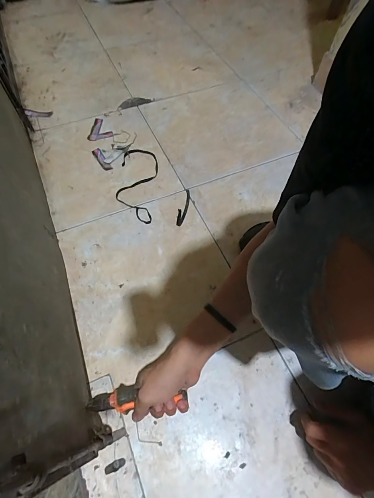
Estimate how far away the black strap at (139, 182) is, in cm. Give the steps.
Edges: (147, 150), (138, 220)
Actual size ≈ 19.0 cm
Apparent size = √((147 − 138)² + (220 − 150)²) = 71 px
Focal length ≈ 270 px
Distance from the camera = focal length × actual size / apparent size = 270 × 19.0 / 71 = 72.3 cm
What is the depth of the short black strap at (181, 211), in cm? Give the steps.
Edges: (189, 190), (176, 225)
Actual size ≈ 9.2 cm
Apparent size = √((189 − 176)² + (225 − 190)²) = 37 px
Distance from the camera = focal length × actual size / apparent size = 270 × 9.2 / 37 = 67.1 cm
